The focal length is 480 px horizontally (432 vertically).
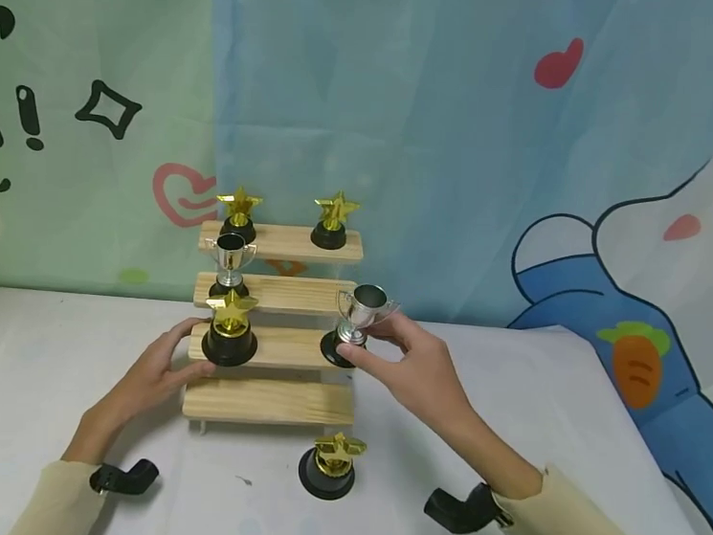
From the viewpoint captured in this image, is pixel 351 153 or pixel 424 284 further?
pixel 424 284

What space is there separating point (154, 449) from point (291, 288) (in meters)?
0.268

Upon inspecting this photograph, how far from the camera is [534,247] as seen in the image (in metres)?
0.878

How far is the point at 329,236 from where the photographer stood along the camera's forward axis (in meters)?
0.589

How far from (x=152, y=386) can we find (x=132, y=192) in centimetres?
26.9

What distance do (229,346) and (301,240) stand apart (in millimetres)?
167

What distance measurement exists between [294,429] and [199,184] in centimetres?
36.3

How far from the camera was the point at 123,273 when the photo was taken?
2.181ft

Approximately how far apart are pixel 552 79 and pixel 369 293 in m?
0.300

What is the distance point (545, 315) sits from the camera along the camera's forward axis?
0.830 meters

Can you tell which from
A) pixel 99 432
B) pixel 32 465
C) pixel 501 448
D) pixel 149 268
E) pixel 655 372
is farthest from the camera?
pixel 655 372

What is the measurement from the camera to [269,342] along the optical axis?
56.8 centimetres

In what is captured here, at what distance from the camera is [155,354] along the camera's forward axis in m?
0.531

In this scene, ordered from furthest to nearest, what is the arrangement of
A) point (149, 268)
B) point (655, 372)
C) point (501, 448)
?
point (655, 372) > point (149, 268) > point (501, 448)

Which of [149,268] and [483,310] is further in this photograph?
[483,310]

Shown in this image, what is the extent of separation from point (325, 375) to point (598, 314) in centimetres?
42.7

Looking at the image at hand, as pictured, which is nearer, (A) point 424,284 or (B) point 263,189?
(B) point 263,189

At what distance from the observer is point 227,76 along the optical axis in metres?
0.455

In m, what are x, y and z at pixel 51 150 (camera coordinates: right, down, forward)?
(-0.359, -0.153, 0.504)

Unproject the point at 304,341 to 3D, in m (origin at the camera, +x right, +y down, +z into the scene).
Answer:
(-0.064, 0.099, 0.580)

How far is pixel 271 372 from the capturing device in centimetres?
59.8

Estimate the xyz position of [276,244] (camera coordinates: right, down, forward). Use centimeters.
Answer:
(-9.8, -3.1, 57.7)

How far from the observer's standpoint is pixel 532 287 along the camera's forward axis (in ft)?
2.569
